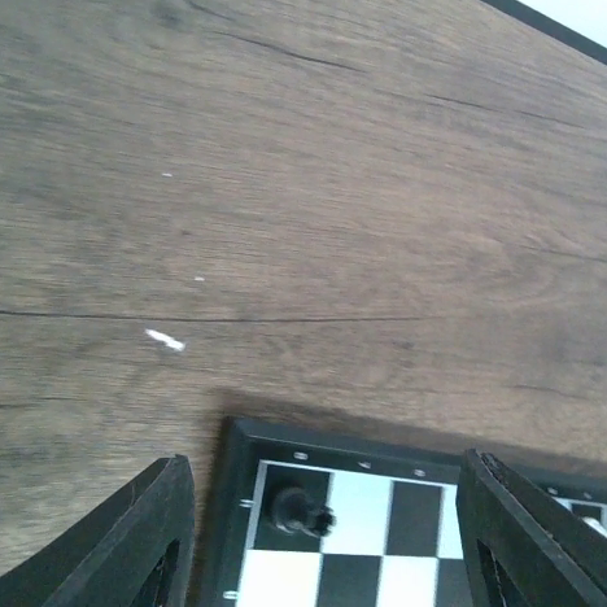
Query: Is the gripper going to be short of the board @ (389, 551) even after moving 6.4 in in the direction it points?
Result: no
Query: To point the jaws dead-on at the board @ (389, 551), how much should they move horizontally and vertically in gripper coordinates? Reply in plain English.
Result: It's 1.1 in right and 4.8 in down in the gripper's frame.
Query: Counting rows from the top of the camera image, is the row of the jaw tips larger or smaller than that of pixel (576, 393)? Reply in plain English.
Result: The row number is larger for the jaw tips.
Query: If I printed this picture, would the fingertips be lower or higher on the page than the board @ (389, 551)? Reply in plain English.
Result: In the picture, the fingertips appear higher than the board @ (389, 551).
